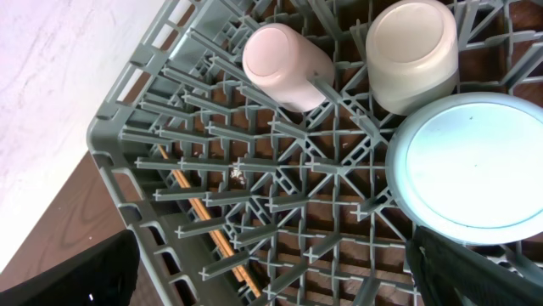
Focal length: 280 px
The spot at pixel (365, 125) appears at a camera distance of 25.4 cm.
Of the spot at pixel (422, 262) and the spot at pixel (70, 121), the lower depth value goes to the spot at pixel (422, 262).
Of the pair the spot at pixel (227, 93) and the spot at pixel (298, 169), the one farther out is the spot at pixel (227, 93).
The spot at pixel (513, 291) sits 5.7 cm from the camera.
